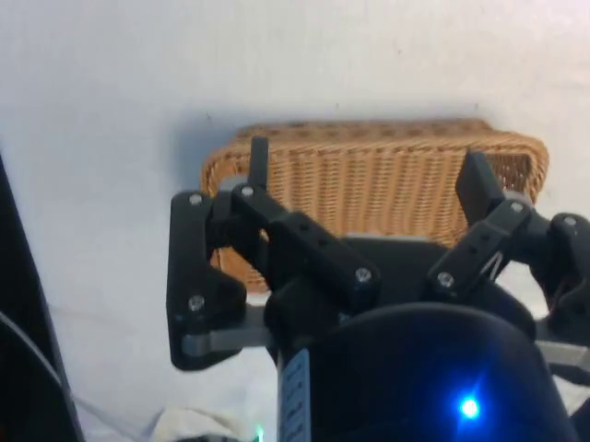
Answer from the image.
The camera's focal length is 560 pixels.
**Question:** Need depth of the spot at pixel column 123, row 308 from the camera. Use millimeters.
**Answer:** The camera is 671 millimeters from the spot at pixel column 123, row 308.

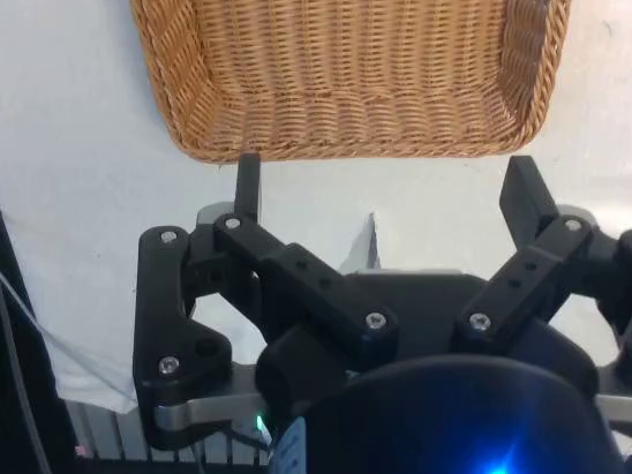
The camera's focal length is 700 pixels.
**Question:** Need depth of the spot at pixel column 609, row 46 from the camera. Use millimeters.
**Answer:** The camera is 574 millimeters from the spot at pixel column 609, row 46.

